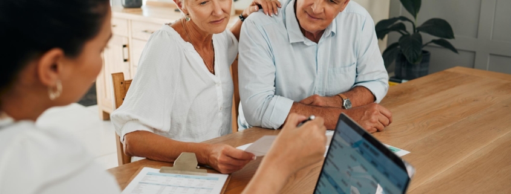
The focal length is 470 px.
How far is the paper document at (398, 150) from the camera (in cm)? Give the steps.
Endpoints: (383, 144), (410, 152)
True size ≈ 8.6 cm
Size in pixels = √((410 − 383)² + (152 − 144)²) = 28 px
Depth = focal length × true size ÷ size in pixels = 470 × 8.6 ÷ 28 = 144.4 cm
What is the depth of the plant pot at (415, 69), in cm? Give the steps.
Endpoints: (394, 65), (429, 65)
True size ≈ 27.1 cm
Size in pixels = 429 − 394 = 35 px
Depth = focal length × true size ÷ size in pixels = 470 × 27.1 ÷ 35 = 363.9 cm
